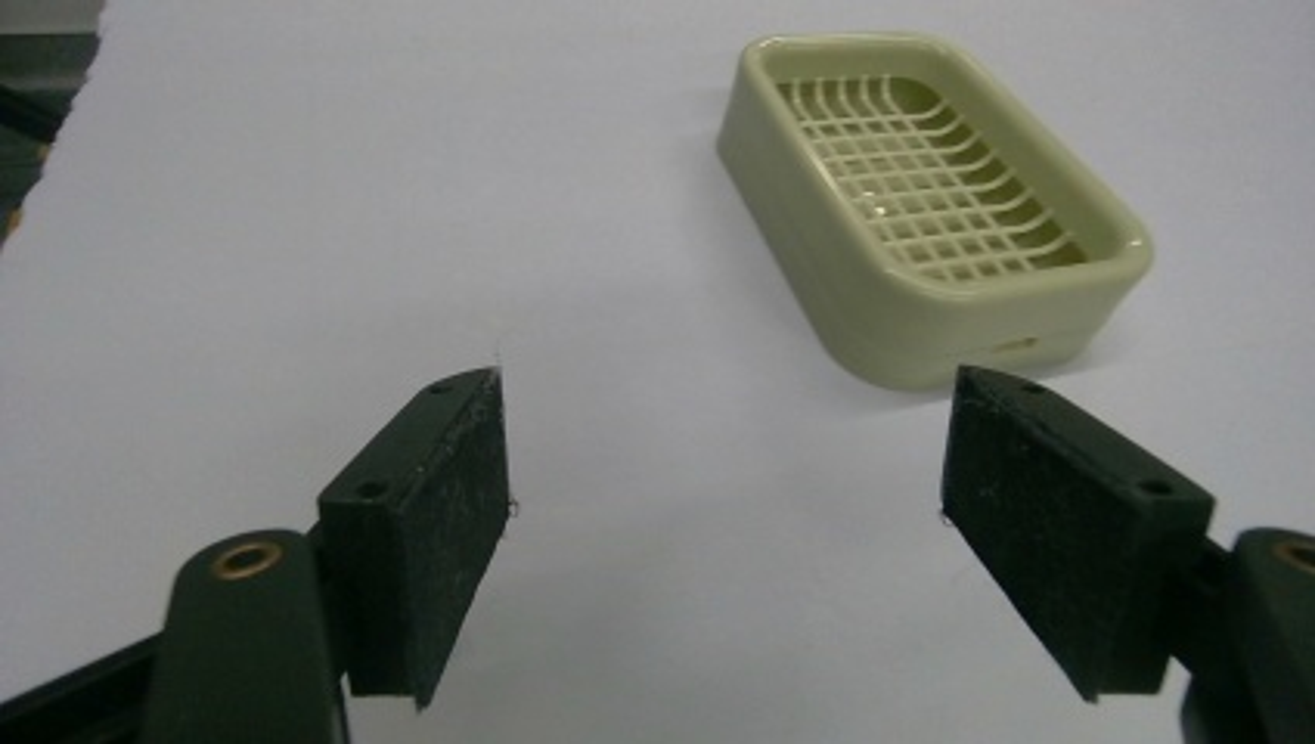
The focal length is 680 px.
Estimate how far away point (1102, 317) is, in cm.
18.2
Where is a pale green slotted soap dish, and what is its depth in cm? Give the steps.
Pixel: (959, 249)
Edges: (745, 55), (1063, 361)
Size in pixels = √((1063 - 745)² + (361 - 55)²) = 441 px
Real size ≈ 13.1 cm
Depth = focal length × real size / size in pixels = 680 × 13.1 / 441 = 20.2 cm
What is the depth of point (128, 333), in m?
0.165
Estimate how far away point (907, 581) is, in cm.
14.8
